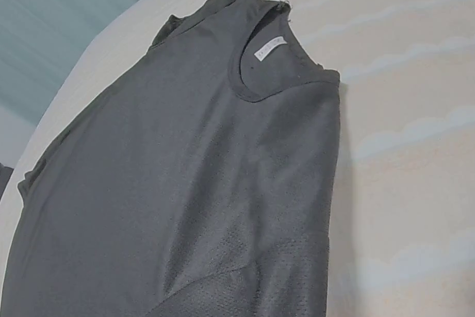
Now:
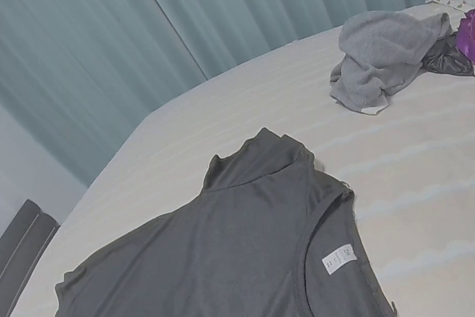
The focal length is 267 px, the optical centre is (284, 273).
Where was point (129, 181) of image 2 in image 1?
[76, 94]
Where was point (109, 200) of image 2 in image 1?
[58, 118]
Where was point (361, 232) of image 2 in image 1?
[309, 52]
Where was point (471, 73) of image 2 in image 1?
out of view
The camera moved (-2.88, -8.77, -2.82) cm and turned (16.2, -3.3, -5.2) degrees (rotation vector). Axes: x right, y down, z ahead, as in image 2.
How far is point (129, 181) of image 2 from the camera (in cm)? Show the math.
Same point in image 1: (76, 94)
Lens distortion: too large to triangulate
Depth by eye ≈ 68.8 cm
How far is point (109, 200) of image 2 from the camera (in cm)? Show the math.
Same point in image 1: (58, 118)
Lens distortion: too large to triangulate
Depth by eye ≈ 68.2 cm
